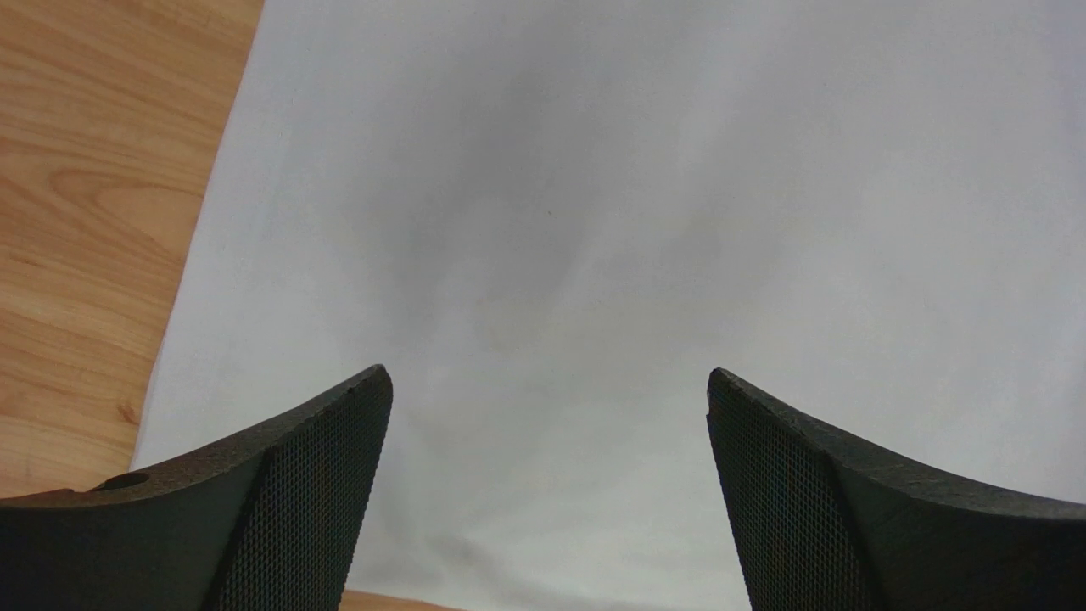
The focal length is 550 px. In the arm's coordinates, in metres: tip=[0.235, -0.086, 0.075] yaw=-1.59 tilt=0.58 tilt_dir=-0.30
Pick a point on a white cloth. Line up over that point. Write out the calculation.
White cloth: at (563, 202)
Where the gripper would land: (515, 302)
Gap right in the picture ≈ 0.018 m
Gap up in the picture ≈ 0.038 m
Picture right, in the arm's axes = (cos(yaw), sin(yaw)) = (cos(-1.59), sin(-1.59)) = (-0.019, -1.000)
Picture up, in the arm's axes = (-sin(yaw), cos(yaw)) = (1.000, -0.019)
Move = gap right × picture right + gap up × picture up = 0.018 × (-0.019, -1.000) + 0.038 × (1.000, -0.019) = (0.038, -0.019) m
Target = tip + move = (0.235, -0.086) + (0.038, -0.019) = (0.273, -0.105) m
Length of the move = √(0.038² + (-0.019)²) = 0.042 m
Lined up already (within 0.02 m)? 0.042 ≥ 0.02, so no
